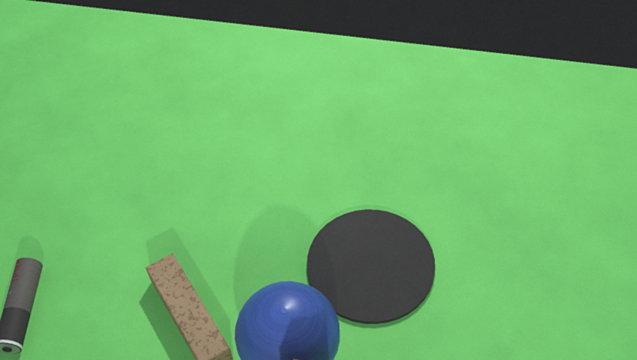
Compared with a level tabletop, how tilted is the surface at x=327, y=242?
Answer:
0 deg
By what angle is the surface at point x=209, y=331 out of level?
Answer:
0 deg
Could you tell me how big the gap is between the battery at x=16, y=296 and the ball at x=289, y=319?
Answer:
14.8 cm
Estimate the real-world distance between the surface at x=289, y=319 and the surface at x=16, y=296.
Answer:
20.1 cm
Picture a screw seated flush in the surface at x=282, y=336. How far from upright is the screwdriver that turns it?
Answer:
25 deg
